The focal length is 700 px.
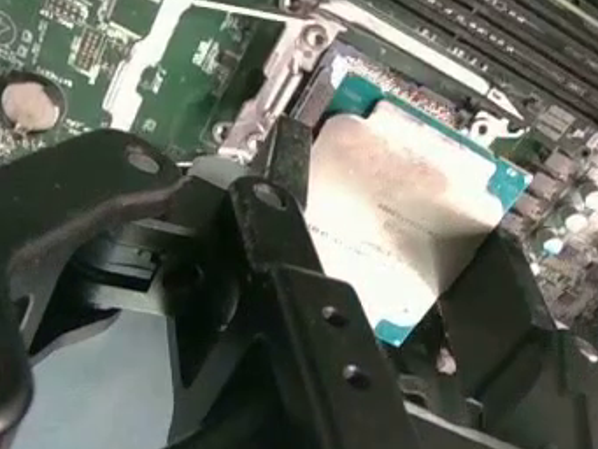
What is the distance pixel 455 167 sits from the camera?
5.44 inches

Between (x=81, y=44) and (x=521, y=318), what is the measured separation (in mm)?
189

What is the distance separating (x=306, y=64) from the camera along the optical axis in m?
0.247

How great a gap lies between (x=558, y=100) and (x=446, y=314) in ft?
0.457

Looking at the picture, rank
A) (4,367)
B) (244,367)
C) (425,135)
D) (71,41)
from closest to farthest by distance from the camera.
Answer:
(4,367) → (244,367) → (425,135) → (71,41)

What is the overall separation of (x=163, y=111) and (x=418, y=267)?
14.7 centimetres

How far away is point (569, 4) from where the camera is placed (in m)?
0.232

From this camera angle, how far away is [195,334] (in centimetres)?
10.5

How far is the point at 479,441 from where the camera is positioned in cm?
8.8

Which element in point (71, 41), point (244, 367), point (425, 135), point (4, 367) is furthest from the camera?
point (71, 41)

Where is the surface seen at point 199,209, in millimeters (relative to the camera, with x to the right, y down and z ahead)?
(-16, -2, 111)

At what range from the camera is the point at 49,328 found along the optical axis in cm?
9.8

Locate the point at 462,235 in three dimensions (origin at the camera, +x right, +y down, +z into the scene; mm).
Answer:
(35, 2, 145)

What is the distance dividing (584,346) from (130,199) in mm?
80

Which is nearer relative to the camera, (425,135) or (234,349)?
(234,349)

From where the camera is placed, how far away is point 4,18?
247 mm

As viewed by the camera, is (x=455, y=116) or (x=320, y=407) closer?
(x=320, y=407)

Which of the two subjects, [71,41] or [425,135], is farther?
[71,41]

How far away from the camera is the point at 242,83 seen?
25.6 cm

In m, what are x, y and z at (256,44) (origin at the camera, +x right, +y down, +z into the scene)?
(-0.015, -0.063, 0.248)

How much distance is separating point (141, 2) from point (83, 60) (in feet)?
0.103

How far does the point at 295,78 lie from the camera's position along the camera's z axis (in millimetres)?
246

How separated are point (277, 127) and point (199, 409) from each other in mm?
65
